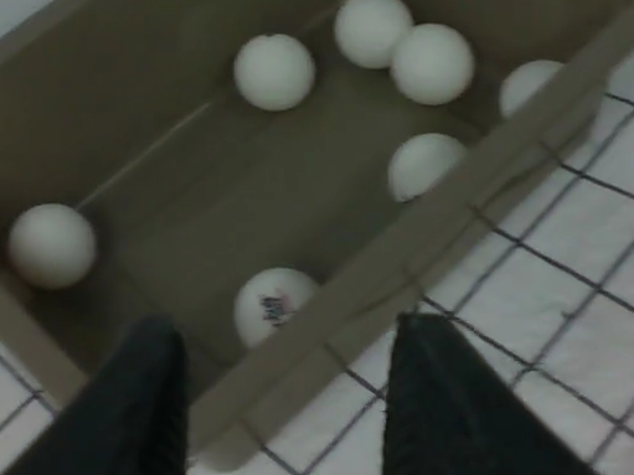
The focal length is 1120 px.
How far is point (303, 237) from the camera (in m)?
0.540
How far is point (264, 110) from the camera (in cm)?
59.9
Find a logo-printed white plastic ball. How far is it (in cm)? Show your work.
Location: (281, 287)
Opposite edges: (237, 332), (298, 270)
Size in the image = √((298 − 237)² + (332 − 270)²) = 87 px
Real size ≈ 3.9 cm
Distance from the camera = focal length × real size / size in the image = 1120 × 3.9 / 87 = 50.2 cm
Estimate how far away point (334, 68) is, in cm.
61.8
